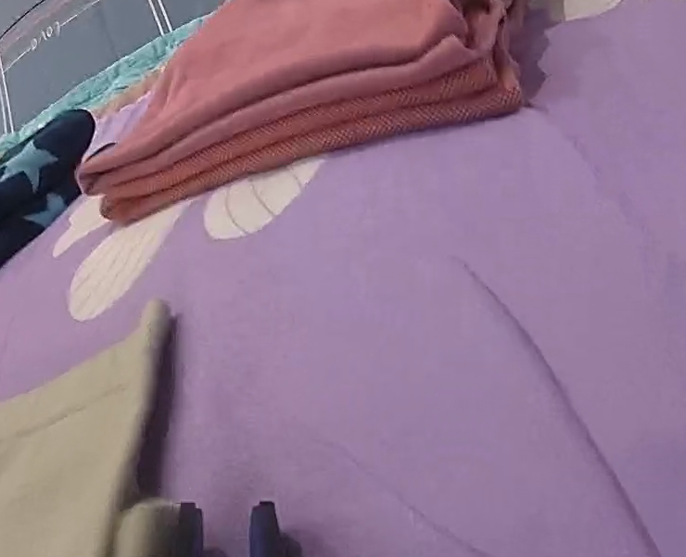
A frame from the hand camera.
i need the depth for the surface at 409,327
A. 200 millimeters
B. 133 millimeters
B
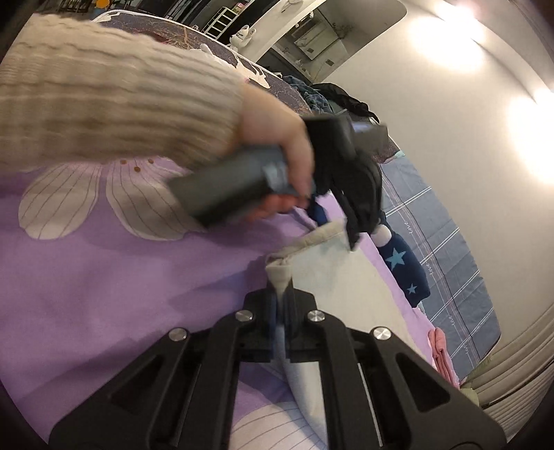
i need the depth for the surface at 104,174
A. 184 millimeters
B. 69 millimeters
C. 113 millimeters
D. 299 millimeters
C
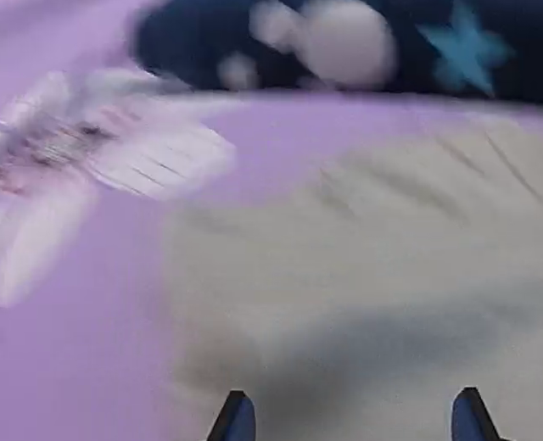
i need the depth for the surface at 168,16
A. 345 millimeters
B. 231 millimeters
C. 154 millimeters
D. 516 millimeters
A
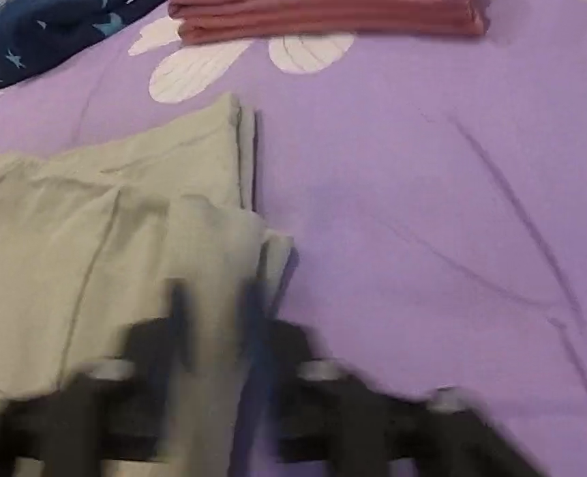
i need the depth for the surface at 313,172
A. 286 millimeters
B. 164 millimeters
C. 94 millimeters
B
